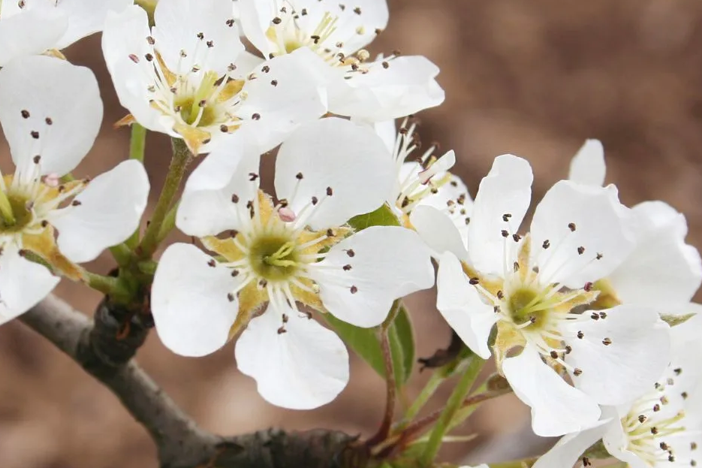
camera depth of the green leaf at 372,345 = 18.9 centimeters
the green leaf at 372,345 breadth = 0.7 centimeters
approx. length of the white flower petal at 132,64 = 1.2 centimeters
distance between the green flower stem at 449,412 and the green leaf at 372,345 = 1.5 centimeters
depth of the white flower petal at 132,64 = 16.8 centimeters
